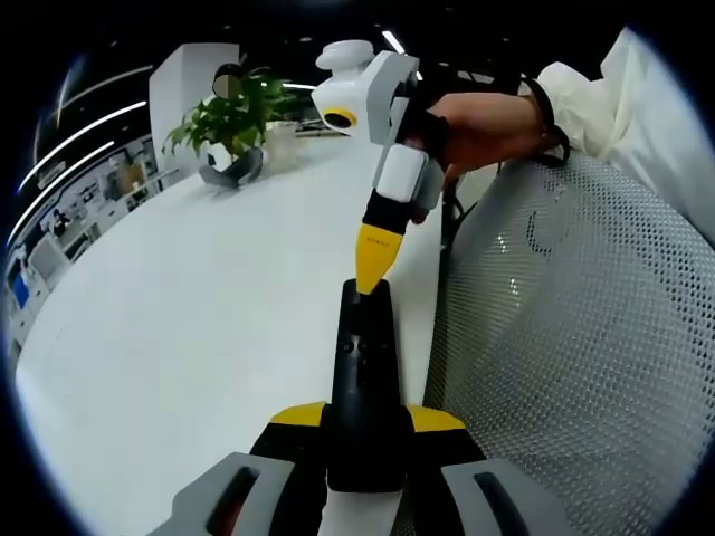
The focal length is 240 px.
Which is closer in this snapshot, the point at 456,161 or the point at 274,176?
the point at 456,161

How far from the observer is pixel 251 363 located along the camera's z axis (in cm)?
14.4

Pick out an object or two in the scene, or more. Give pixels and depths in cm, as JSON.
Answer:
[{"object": "green potted plant", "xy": [235, 128], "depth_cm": 42.2}, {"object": "slim black plastic remote control", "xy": [364, 380], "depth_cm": 11.2}]

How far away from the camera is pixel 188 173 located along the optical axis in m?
1.679

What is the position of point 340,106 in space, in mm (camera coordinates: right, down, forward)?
(-21, -126, 128)

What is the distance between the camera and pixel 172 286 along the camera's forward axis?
0.667 ft

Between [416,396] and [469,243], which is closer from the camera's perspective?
[416,396]

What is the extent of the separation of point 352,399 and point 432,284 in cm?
13.0

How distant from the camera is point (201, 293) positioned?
196 millimetres

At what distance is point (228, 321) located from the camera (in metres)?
0.171

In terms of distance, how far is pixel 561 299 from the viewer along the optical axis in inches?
3.71

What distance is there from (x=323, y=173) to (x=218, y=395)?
0.500 m

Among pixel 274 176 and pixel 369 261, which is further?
pixel 274 176

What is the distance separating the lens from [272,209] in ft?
1.119

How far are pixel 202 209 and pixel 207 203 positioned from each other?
0.035 m

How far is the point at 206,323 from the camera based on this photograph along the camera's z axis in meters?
0.168

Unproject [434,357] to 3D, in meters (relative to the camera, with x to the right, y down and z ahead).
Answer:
(0.047, 0.052, 0.165)

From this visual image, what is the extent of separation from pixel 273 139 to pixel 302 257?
0.455 m
